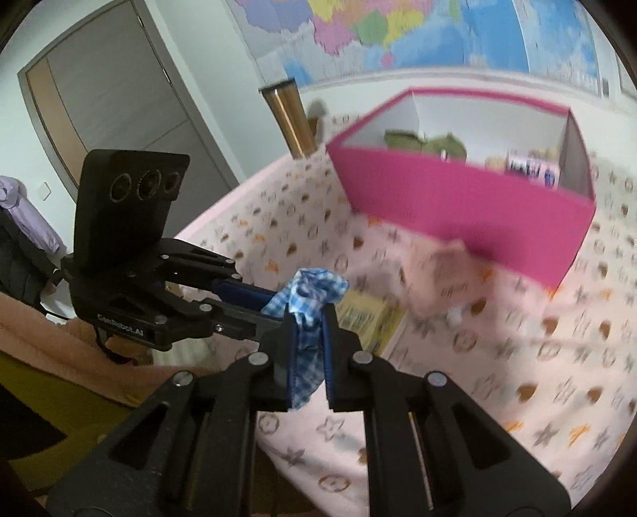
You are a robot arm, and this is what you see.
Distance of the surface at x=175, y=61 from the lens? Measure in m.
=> 0.967 m
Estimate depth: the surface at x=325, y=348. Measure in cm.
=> 8.9 cm
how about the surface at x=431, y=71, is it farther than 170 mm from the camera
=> yes
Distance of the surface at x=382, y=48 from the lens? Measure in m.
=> 0.340 m
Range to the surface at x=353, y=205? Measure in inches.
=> 13.2 in
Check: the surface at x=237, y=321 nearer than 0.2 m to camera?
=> yes
